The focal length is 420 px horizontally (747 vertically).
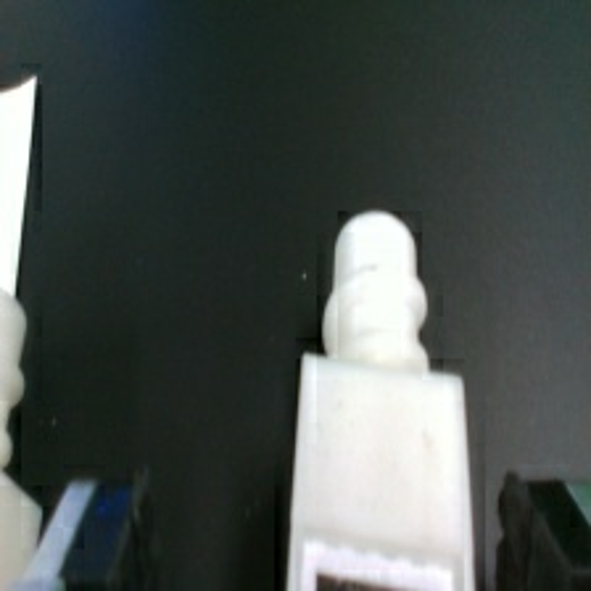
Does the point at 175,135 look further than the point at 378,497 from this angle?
Yes

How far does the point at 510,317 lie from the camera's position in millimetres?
117

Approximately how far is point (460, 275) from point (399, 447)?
0.193 ft

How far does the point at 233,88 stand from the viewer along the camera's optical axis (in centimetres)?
15.1

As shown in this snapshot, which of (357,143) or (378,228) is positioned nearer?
(378,228)

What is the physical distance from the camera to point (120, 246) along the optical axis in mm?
130

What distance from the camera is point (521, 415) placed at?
0.353 ft

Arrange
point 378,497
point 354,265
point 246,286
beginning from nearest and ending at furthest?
point 378,497
point 354,265
point 246,286

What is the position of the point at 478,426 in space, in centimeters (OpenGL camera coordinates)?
(4.6, -1.9, -10.7)

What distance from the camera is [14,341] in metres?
0.10

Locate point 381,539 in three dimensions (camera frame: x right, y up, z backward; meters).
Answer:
(0.013, -0.023, -0.069)

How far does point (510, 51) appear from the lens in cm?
15.1

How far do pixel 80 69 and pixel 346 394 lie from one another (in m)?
0.14

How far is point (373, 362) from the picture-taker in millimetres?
85

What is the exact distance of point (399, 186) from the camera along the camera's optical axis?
0.13m

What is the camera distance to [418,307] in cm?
9.3

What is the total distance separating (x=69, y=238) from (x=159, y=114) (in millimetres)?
38

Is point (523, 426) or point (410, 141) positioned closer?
point (523, 426)

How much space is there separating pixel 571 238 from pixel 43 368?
15.4cm

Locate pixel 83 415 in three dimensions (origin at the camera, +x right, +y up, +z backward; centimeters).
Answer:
(-5.8, -1.9, -11.3)

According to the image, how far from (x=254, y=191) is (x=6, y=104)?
96 mm

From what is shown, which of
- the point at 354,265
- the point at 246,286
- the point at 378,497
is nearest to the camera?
the point at 378,497
